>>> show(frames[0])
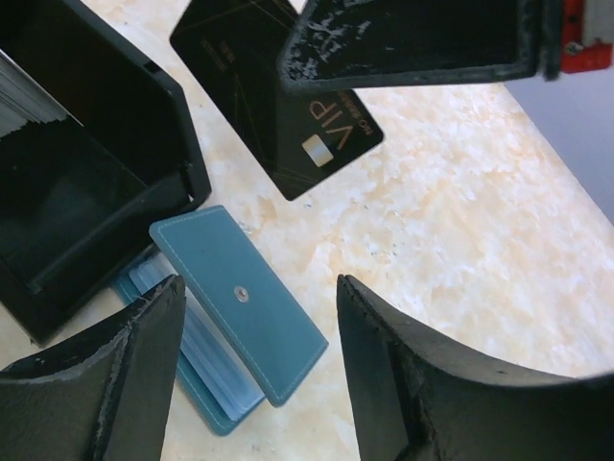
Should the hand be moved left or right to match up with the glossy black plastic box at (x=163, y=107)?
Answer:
The glossy black plastic box at (x=163, y=107)? left.
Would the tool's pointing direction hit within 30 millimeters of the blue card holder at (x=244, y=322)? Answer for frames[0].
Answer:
Nope.
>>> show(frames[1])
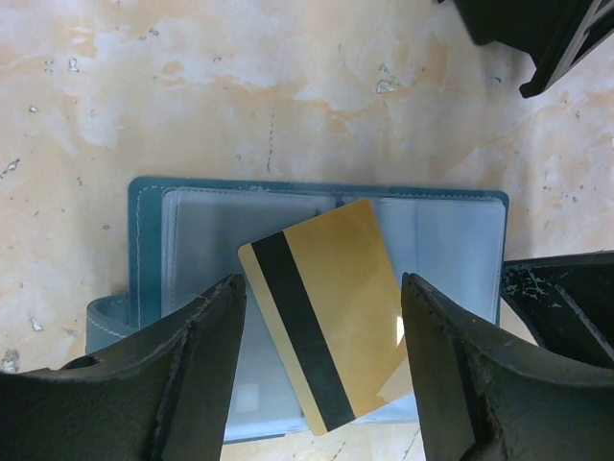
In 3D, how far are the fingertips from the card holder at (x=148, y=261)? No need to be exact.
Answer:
Distance is 61 millimeters.
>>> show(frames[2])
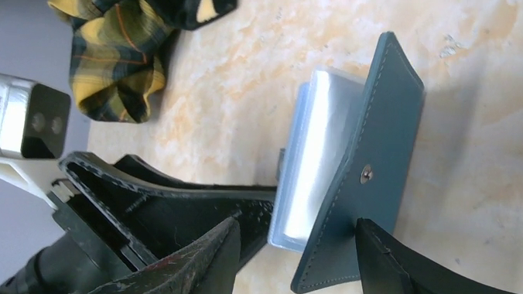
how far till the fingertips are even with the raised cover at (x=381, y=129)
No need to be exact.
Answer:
25 millimeters ahead.
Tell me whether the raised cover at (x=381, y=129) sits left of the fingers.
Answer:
Nope.
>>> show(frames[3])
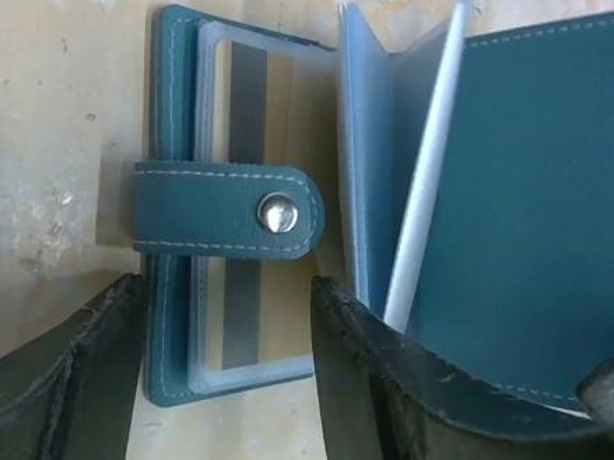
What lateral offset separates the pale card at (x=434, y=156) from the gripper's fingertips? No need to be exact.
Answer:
Roughly 58 millimeters right.
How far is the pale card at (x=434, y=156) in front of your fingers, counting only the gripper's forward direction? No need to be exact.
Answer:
37 millimeters from the fingertips.
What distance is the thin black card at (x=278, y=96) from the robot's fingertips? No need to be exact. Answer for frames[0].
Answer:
70 millimeters in a straight line.
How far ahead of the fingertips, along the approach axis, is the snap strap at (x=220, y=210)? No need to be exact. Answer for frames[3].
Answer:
About 9 millimeters, forward only.
